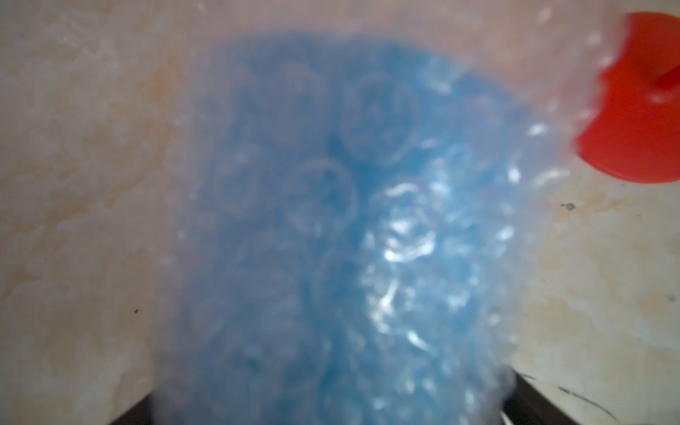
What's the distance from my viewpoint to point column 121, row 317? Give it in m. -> 0.126
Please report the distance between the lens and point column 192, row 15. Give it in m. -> 0.139
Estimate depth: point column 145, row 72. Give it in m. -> 0.139
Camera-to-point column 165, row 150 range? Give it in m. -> 0.133
